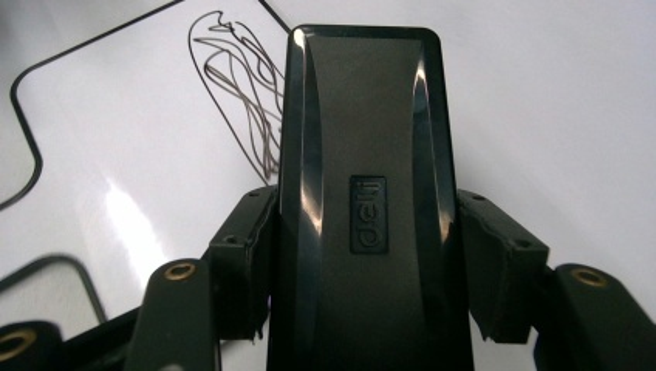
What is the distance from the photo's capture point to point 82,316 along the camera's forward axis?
0.155 metres

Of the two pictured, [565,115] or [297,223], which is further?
[565,115]

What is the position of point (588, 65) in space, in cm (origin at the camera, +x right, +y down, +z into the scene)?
(15.9, -7.3, 20.3)

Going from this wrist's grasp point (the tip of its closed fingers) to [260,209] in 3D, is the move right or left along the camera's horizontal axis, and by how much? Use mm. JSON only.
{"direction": "left", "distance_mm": 24}

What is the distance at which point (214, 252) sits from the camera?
64mm

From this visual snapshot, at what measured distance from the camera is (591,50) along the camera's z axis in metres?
0.207

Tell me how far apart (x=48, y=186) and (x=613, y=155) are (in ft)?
1.000

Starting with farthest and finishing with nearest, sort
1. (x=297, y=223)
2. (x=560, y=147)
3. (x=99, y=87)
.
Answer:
(x=99, y=87) → (x=560, y=147) → (x=297, y=223)

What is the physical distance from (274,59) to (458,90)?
0.369ft

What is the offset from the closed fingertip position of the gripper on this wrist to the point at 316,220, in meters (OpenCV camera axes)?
(-0.011, 0.002, -0.034)

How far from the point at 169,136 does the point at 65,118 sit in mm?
66

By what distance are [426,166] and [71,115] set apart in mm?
212

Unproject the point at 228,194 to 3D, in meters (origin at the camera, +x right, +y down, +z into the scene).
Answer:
(-0.051, 0.005, 0.174)

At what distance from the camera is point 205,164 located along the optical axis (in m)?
0.181

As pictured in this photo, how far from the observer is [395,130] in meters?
0.083

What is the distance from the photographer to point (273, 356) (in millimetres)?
74

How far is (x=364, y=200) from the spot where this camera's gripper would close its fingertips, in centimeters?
3.3

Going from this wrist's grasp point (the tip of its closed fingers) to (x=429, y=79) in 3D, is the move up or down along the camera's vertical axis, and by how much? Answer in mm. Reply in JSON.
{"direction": "up", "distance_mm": 34}

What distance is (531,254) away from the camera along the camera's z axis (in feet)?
0.202

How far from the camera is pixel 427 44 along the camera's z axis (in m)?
0.089

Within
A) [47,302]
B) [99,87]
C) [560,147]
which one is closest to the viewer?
[47,302]

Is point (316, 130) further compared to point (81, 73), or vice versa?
point (81, 73)

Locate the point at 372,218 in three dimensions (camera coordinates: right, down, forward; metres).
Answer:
(0.010, 0.008, 0.078)

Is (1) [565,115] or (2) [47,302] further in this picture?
(1) [565,115]

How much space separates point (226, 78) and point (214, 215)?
0.087 meters

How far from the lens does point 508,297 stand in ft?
0.209

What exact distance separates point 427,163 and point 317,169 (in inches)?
1.05
